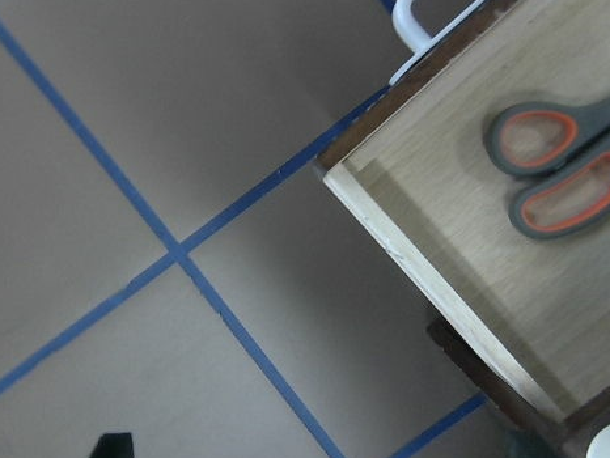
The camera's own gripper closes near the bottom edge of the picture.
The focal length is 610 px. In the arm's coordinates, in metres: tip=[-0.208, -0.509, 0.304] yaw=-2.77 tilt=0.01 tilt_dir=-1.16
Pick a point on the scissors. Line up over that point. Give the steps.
Scissors: pixel (580, 149)
Where the gripper would land: (284, 263)
Gap right in the picture ≈ 0.160 m
Gap up in the picture ≈ 0.081 m
Picture right, in the arm's axes = (cos(yaw), sin(yaw)) = (cos(-2.77), sin(-2.77)) = (-0.932, -0.363)
Picture up, in the arm's axes = (-sin(yaw), cos(yaw)) = (0.363, -0.932)
Move = gap right * picture right + gap up * picture up = 0.160 * (-0.932, -0.363) + 0.081 * (0.363, -0.932) = (-0.120, -0.134) m
New position = tip + move = (-0.208, -0.509) + (-0.120, -0.134) = (-0.328, -0.643) m
Length of the move = sqrt((-0.120)^2 + (-0.134)^2) = 0.180 m
Lined up already (within 0.02 m)? 0.180 >= 0.02, so no
